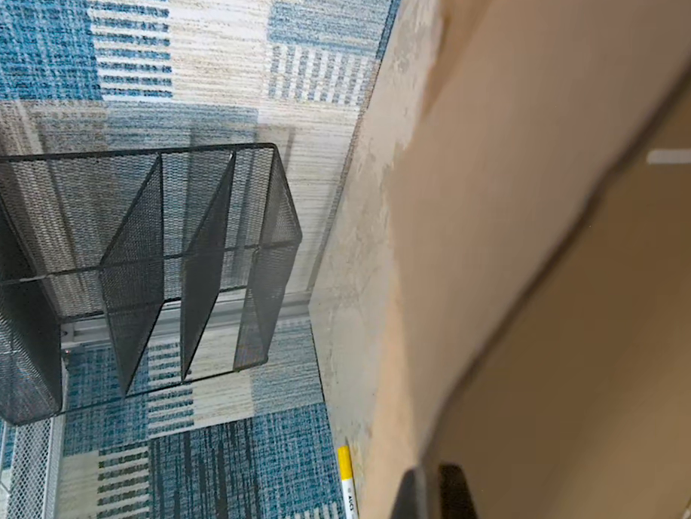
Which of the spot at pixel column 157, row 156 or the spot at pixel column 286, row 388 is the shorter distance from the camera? the spot at pixel column 157, row 156
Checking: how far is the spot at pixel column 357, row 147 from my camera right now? 58.0 cm
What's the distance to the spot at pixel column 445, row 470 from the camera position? 9.3 cm
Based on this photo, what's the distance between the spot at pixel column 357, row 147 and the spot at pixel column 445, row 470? 51.1 cm
